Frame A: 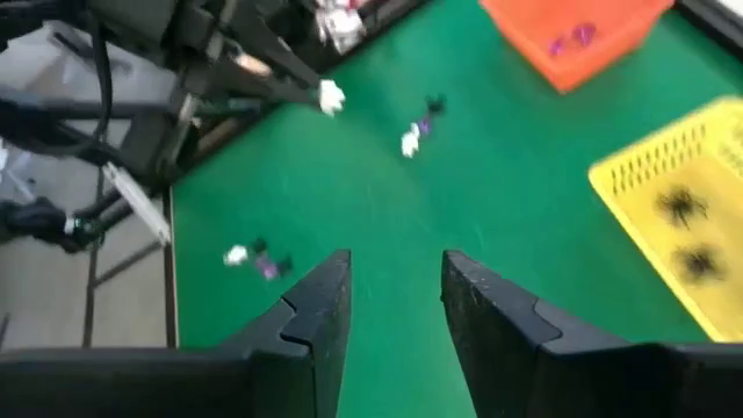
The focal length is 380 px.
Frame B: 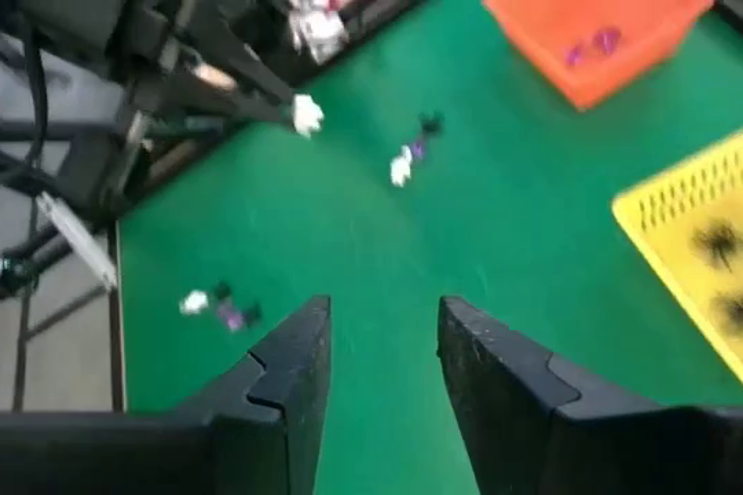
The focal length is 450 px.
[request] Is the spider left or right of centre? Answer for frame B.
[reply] right
